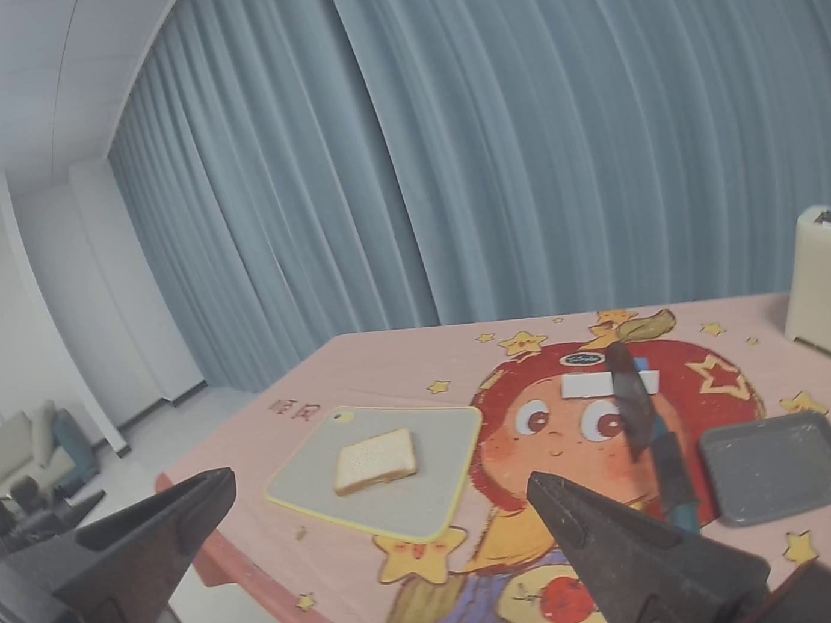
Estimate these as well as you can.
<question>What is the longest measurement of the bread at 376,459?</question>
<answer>Around 9.9cm long.</answer>
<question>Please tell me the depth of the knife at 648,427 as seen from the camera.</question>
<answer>Estimated at 21.1cm.</answer>
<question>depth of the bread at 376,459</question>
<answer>About 35.5cm.</answer>
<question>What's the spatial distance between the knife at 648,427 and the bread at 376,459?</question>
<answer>About 28.6cm.</answer>
